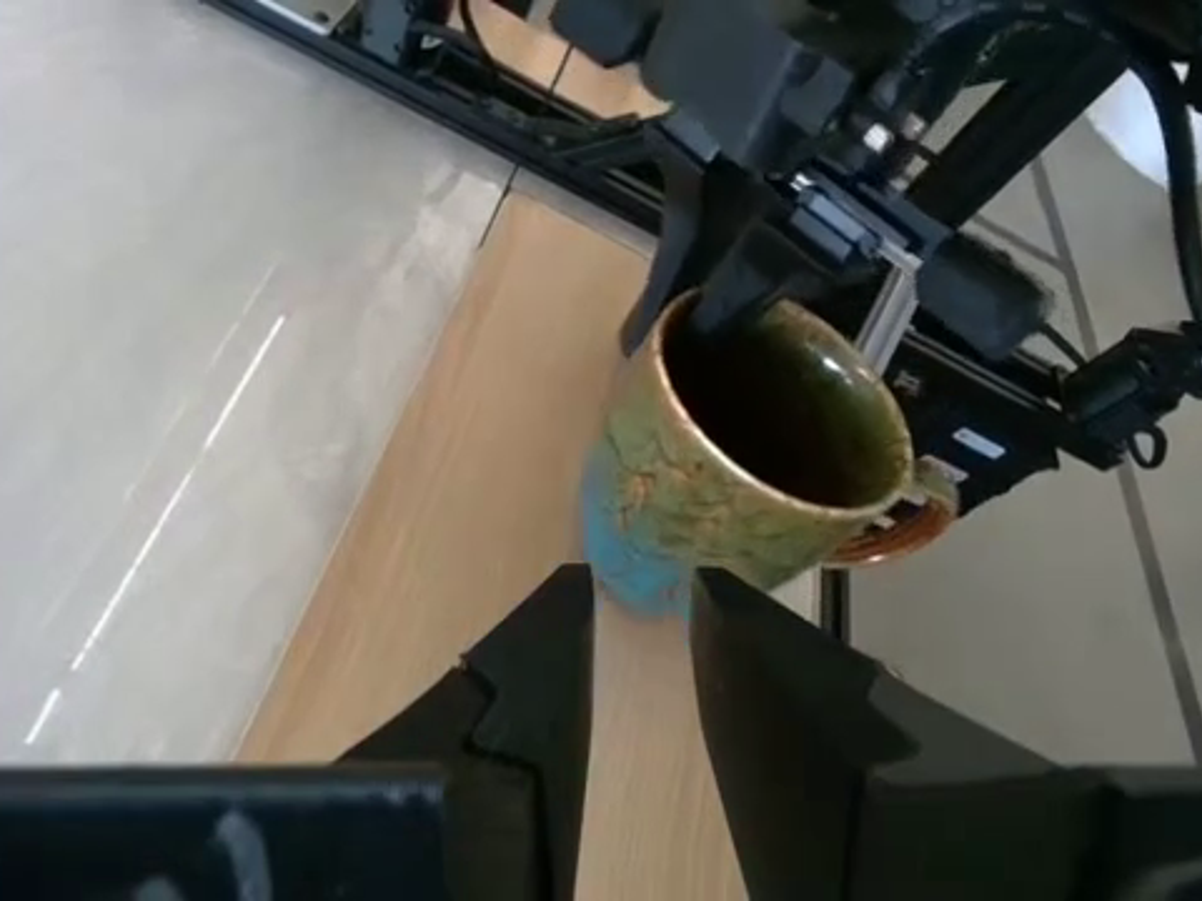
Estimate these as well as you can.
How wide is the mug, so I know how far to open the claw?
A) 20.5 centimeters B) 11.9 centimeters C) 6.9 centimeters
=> B)
